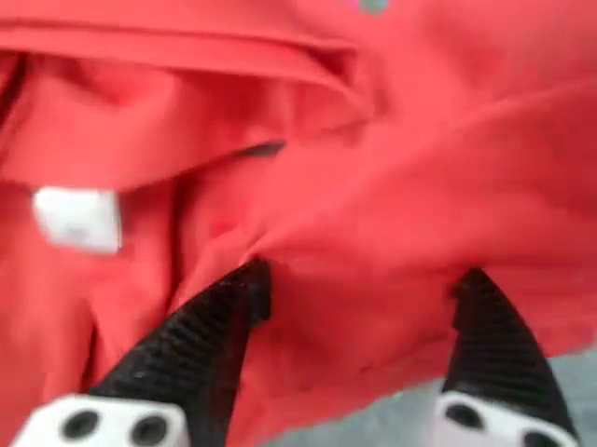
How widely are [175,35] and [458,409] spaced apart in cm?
10.8

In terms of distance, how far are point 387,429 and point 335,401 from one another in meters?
0.027

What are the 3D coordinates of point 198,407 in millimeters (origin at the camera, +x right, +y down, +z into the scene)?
(-18, 36, 81)

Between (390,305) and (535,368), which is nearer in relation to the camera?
(535,368)

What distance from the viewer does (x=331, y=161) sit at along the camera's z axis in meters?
0.122

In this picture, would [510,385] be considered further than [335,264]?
No

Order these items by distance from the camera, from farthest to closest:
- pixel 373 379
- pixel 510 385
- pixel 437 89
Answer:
1. pixel 373 379
2. pixel 437 89
3. pixel 510 385

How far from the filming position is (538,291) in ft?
0.428

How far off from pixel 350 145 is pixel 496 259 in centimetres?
5.5

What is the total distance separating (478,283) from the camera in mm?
118

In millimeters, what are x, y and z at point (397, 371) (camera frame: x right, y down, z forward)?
(35, 51, 142)

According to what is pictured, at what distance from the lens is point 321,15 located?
0.365 ft

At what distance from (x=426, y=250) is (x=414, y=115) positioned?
3.8 cm

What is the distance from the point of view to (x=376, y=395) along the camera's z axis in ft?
0.472

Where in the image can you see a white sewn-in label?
(79,219)

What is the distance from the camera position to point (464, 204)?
0.392 feet

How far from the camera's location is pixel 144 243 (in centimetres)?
13.6

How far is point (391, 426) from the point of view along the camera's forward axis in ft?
0.509
